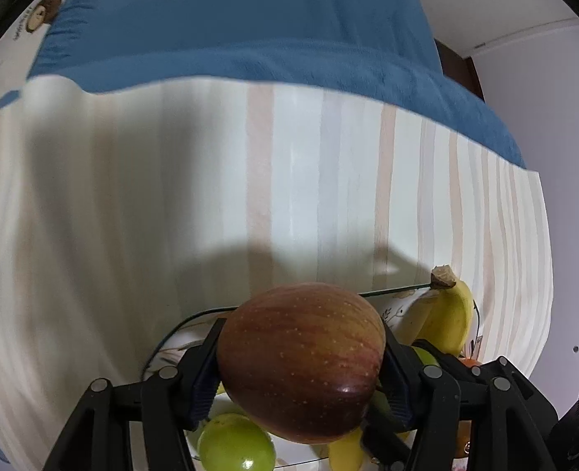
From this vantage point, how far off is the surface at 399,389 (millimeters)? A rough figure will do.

62 millimeters

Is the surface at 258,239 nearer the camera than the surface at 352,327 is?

no

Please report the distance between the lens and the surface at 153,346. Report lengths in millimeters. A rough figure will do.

119 millimeters

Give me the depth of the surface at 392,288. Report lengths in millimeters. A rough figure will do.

157 millimeters

